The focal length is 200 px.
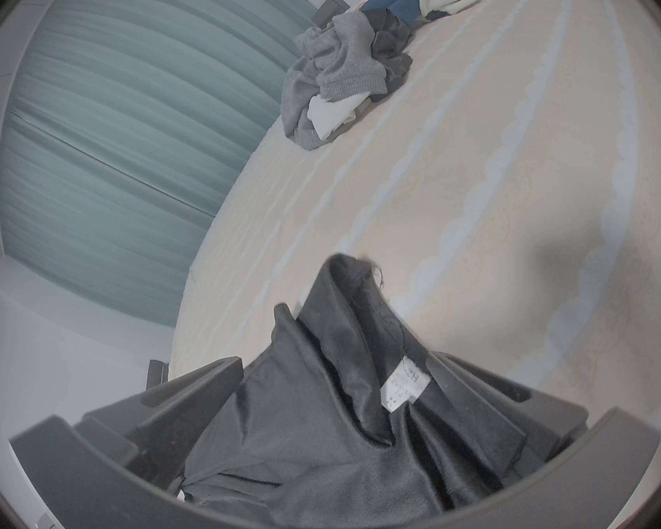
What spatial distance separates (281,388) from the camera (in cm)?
15.9

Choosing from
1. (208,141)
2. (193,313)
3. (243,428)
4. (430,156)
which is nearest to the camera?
(430,156)

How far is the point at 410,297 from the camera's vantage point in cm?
11.8

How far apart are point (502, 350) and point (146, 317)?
2824mm

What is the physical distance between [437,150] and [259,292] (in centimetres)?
26.1

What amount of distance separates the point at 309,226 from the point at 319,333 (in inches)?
5.01

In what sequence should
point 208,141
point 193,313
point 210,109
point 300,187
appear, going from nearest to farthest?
1. point 300,187
2. point 193,313
3. point 210,109
4. point 208,141

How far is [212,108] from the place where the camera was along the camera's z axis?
1.00 metres

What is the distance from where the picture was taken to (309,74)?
0.25 m

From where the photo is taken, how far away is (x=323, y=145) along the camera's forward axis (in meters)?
0.29

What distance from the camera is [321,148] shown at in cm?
29.3

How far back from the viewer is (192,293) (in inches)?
31.46

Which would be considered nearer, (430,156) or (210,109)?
(430,156)

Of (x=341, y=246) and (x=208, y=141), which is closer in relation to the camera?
(x=341, y=246)

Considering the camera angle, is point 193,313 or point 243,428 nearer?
point 243,428

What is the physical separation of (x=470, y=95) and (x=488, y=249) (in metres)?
0.15

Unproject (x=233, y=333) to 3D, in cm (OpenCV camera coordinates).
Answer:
(-15.1, 10.8, 29.1)

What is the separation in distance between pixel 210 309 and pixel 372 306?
0.46 m

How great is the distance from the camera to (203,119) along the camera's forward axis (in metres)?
1.03

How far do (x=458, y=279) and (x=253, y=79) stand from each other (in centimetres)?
160.9

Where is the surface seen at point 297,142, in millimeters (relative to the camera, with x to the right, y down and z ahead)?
(-62, -227, 337)

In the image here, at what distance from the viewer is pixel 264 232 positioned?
1.101 ft

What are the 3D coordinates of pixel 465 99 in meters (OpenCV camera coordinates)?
(0.118, -0.142, 0.124)
